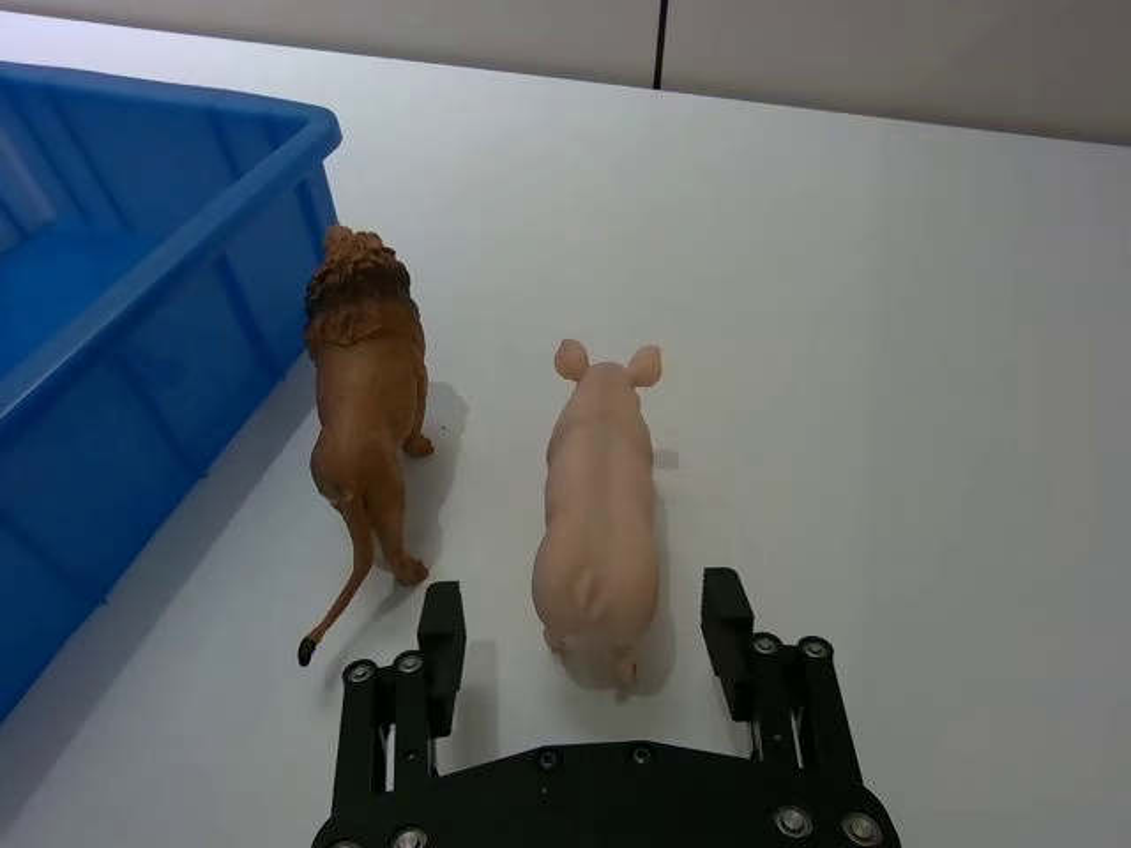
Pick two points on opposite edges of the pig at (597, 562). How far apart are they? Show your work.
True size: about 8.8 cm
Edges: (590, 671), (611, 363)
Size in pixels = sqrt((611 - 590)^2 + (671 - 363)^2) = 309 px
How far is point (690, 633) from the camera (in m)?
0.197
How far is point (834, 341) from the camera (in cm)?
27.7
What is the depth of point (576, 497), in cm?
17.1
